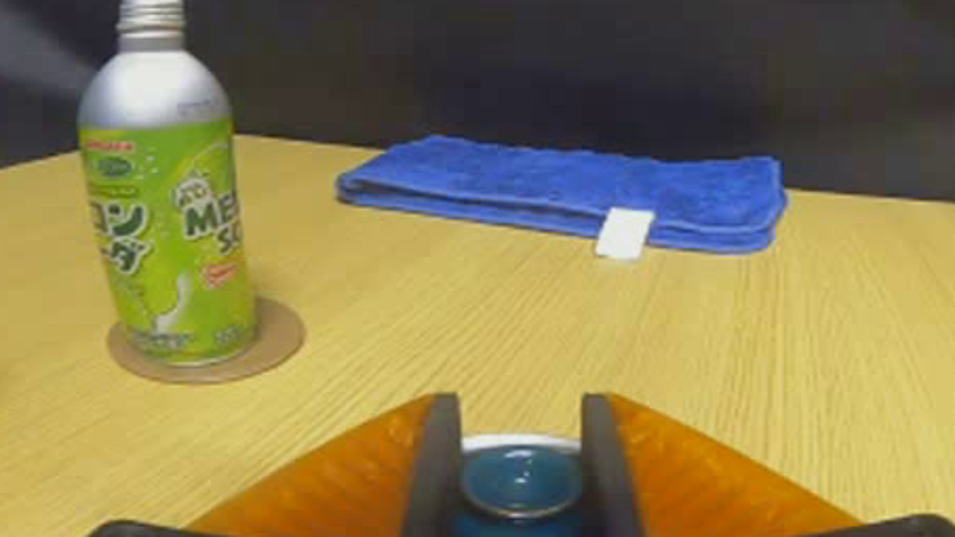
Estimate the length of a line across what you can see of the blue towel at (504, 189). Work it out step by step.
Actual span ≈ 35.2 cm
Edges: (338, 179), (782, 207)
Apparent span = √((782 − 338)² + (207 − 179)²) = 445 px
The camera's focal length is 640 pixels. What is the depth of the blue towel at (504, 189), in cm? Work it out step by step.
Depth = focal length × actual span ÷ apparent span = 640 × 35.2 ÷ 445 = 50.6 cm
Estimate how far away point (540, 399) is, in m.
0.246
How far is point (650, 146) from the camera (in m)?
0.576
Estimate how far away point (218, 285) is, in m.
0.239
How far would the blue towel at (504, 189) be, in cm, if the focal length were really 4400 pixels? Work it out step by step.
Depth = focal length × actual span ÷ apparent span = 4400 × 35.2 ÷ 445 = 348.0 cm
